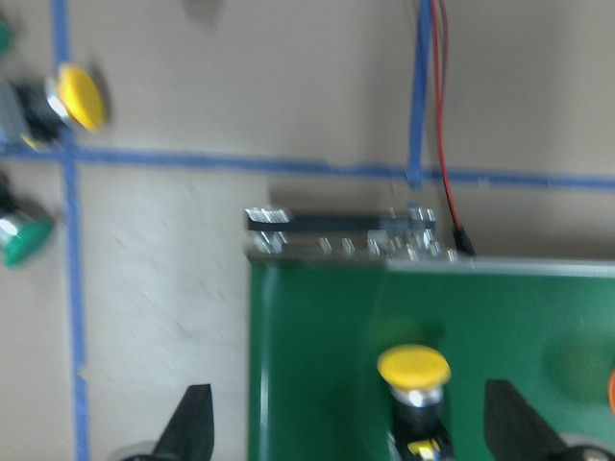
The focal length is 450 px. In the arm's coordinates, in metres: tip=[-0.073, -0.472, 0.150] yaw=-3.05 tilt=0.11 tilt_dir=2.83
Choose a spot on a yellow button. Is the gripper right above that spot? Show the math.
Yellow button: pixel (410, 367)
Where the gripper would land: (315, 303)
Offset right in the image ≈ 0.056 m
Offset up in the image ≈ -0.040 m
Image right, in the arm's axes = (cos(yaw), sin(yaw)) = (cos(-3.05), sin(-3.05)) = (-0.996, -0.091)
Image up, in the arm's axes = (-sin(yaw), cos(yaw)) = (0.091, -0.996)
Move = offset right * image right + offset up * image up = 0.056 * (-0.996, -0.091) + (-0.040) * (0.091, -0.996) = (-0.059, 0.035) m
Target = tip + move = (-0.073, -0.472) + (-0.059, 0.035) = (-0.132, -0.437) m
Distance to move = sqrt((-0.059)^2 + 0.035^2) = 0.069 m
Lined up (within 0.02 m)? 0.069 >= 0.02, so no
